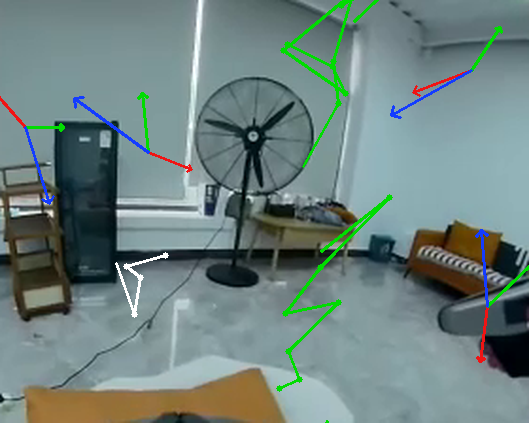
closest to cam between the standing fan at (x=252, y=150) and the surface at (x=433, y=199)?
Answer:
the standing fan at (x=252, y=150)
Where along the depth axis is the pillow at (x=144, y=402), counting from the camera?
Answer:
about 0.430 meters
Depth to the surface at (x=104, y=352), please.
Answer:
about 1.023 meters
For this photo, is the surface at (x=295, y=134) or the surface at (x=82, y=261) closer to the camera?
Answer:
the surface at (x=82, y=261)
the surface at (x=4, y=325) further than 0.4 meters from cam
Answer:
yes
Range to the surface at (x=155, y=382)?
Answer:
about 0.565 meters
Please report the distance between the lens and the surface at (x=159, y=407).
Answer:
about 0.436 meters
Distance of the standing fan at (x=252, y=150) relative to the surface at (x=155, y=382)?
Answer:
about 1.678 meters
